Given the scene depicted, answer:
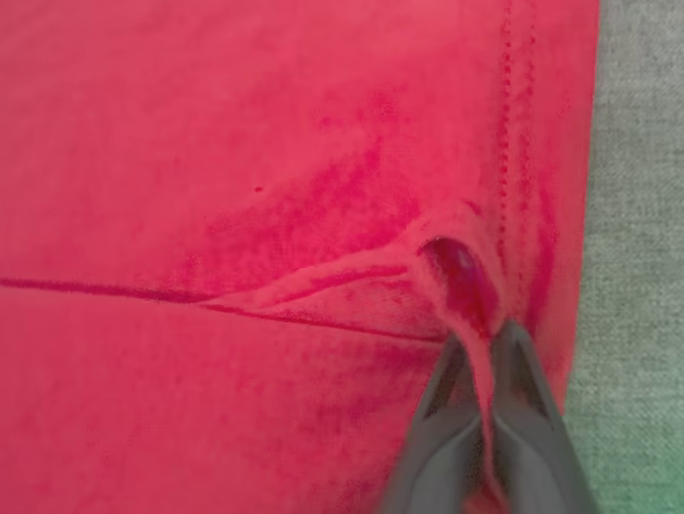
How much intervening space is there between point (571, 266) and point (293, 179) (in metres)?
0.061

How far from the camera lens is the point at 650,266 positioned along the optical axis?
0.089 m

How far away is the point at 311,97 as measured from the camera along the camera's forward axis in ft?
0.421

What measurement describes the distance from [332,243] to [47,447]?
69 millimetres

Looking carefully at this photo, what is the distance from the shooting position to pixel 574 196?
0.099 meters

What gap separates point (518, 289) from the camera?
94 millimetres

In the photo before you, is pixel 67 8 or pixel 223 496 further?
pixel 67 8

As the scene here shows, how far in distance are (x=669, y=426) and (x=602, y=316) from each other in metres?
0.022

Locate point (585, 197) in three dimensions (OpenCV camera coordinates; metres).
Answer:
(0.048, -0.012, 0.100)

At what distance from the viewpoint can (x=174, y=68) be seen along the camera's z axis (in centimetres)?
14.8

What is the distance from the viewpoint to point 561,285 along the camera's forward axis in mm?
94

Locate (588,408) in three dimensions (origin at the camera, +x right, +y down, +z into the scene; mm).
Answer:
(42, 26, 85)

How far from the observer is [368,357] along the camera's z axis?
0.101 metres

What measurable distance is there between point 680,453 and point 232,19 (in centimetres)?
14.2

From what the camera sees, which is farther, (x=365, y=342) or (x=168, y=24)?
(x=168, y=24)

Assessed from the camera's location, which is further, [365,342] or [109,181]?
[109,181]

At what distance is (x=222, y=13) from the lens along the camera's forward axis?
0.150 metres

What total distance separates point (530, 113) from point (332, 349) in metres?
0.062

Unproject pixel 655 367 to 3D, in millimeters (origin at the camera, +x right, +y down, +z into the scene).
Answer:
(54, 19, 83)

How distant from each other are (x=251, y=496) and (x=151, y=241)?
2.35 inches

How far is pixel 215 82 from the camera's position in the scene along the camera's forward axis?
14.1 centimetres
